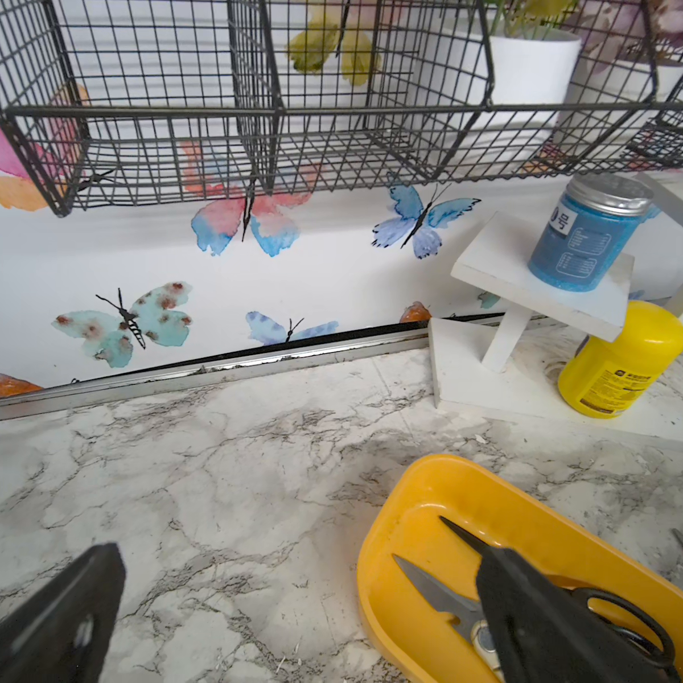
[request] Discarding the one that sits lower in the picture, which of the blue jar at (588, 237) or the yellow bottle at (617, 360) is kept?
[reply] the blue jar
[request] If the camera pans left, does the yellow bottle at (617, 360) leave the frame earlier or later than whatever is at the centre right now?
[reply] earlier
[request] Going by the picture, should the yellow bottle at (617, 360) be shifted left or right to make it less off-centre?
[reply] left
